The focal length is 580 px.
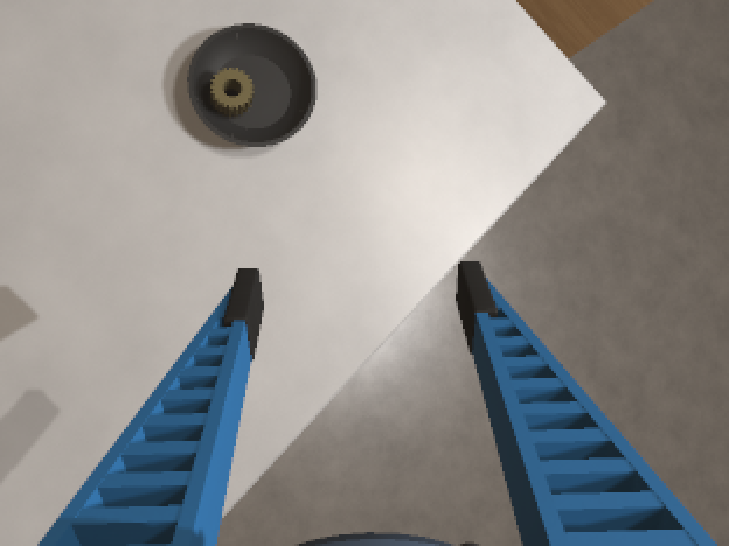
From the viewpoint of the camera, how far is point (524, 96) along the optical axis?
0.413 meters

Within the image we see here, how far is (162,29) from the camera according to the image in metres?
0.353

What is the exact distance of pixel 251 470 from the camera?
0.356m

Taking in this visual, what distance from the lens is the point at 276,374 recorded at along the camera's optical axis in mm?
362

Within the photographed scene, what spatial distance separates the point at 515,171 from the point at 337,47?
0.491 feet

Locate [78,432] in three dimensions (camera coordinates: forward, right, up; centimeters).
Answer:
(33.3, -16.2, -8.9)

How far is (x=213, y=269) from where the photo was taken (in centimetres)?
35.5

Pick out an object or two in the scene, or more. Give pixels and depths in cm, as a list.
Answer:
- gear (234, 85): 34.8 cm
- bowl (272, 78): 36.5 cm

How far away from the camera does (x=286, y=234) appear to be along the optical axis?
0.367 metres

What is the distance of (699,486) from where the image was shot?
127.7cm

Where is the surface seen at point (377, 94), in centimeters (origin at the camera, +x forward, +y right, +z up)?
(38.6, 0.8, 12.1)

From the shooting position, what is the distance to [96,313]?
0.338 m
